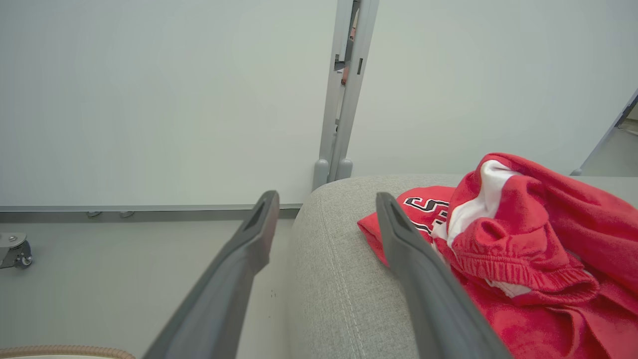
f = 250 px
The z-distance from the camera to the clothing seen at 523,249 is 160 mm.
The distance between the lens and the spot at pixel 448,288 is 64 mm.
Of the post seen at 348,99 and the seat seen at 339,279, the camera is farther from the post.
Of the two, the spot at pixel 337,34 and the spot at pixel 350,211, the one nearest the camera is the spot at pixel 350,211.
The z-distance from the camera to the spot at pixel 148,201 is 662 mm.
